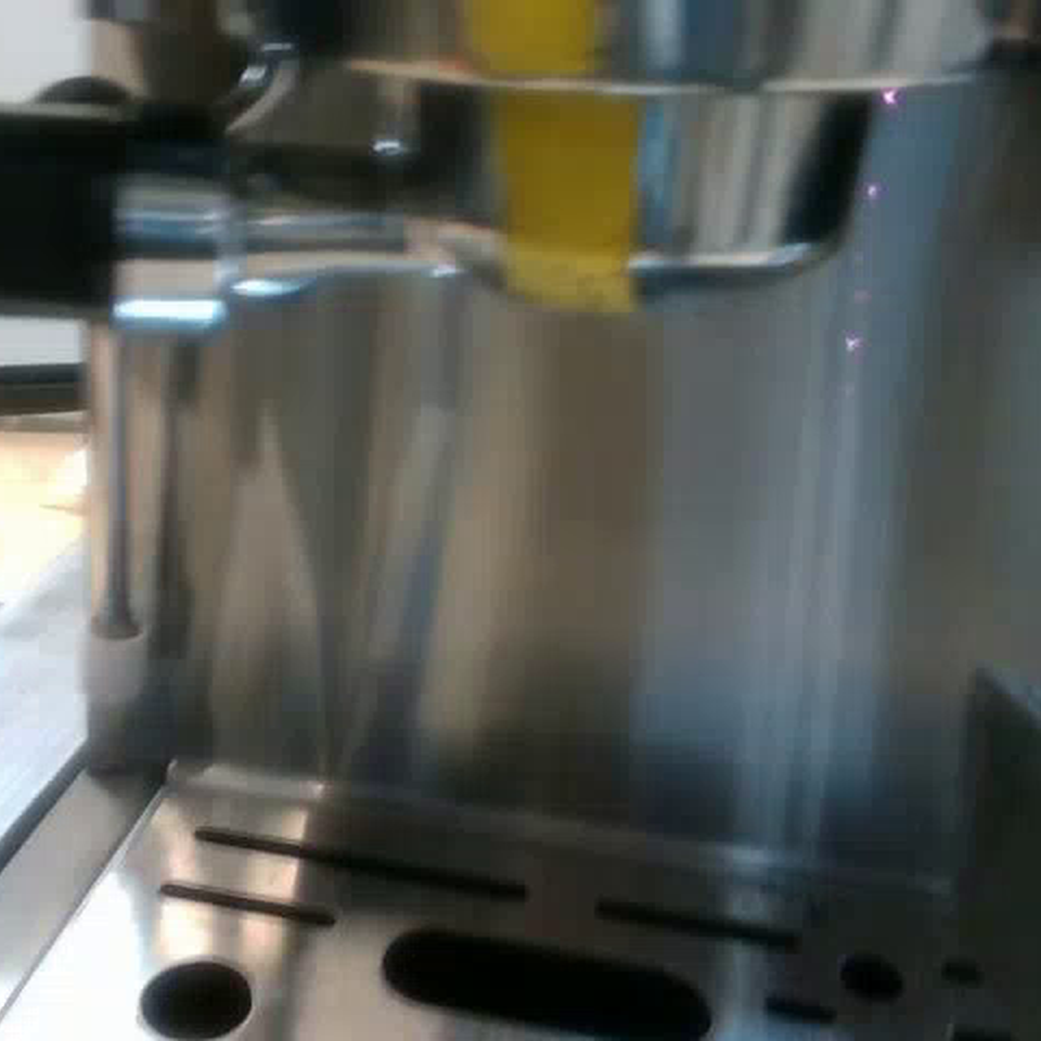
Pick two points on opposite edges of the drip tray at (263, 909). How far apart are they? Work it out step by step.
Physical span ≈ 15.9 cm
Edges: (83, 905), (948, 905)
Span in the image = 948 - 83 = 865 px
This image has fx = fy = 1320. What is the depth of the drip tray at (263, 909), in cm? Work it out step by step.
Distance = focal length · physical span / span in the image = 1320 · 15.9 / 865 = 24.3 cm
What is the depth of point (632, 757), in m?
0.26
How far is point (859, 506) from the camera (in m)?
0.23
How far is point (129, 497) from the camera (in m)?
0.25
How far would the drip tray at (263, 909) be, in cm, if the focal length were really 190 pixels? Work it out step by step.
Distance = focal length · physical span / span in the image = 190 · 15.9 / 865 = 3.5 cm
